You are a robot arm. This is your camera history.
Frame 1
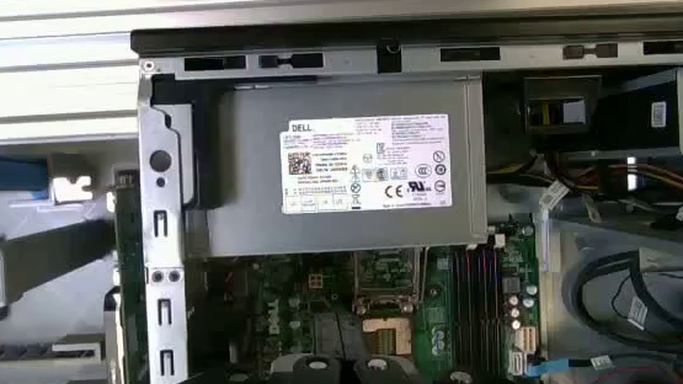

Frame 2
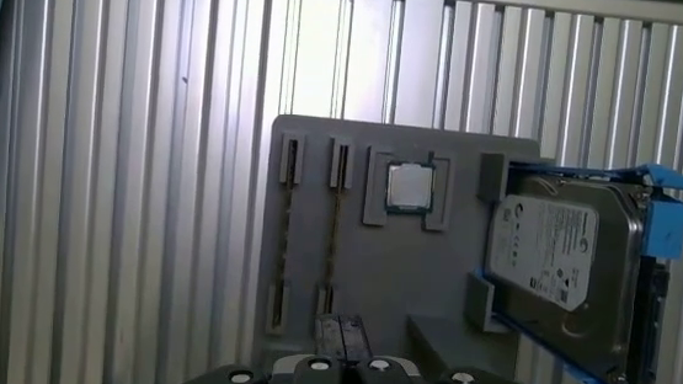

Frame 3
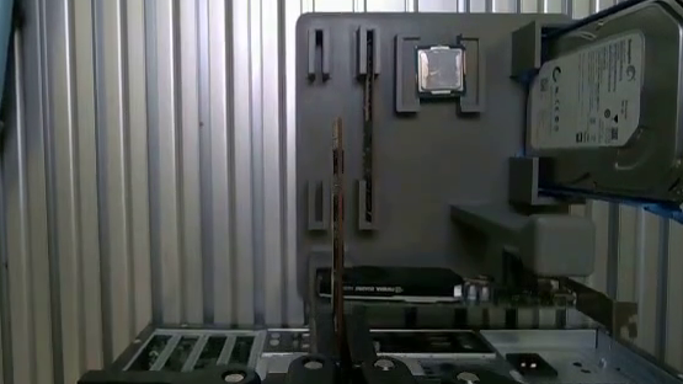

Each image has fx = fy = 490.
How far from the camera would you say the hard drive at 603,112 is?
27.1 centimeters.

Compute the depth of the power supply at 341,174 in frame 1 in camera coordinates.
22.3 centimeters from the camera.

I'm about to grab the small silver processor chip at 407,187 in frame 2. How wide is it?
Best guess: 3.3 centimeters.

